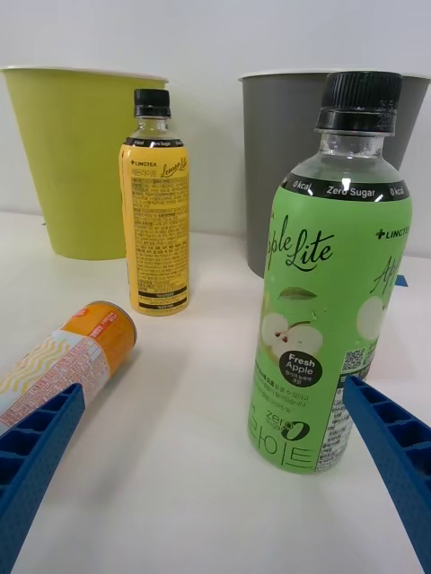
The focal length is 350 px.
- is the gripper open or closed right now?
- the gripper is open.
- Is the point at (101, 316) farther from the camera than the point at (305, 433), or is it the other way around?
- The point at (101, 316)
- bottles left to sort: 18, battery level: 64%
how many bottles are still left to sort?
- there are 18 bottles left to sort.
- Between the green bottle @ (328, 296) and the point at (248, 267), how much farther out is the latter? Give it in inches. Round it.
- 13 inches
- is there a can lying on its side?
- yes, there is
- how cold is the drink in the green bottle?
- i can't tell how cold it is from a photo.
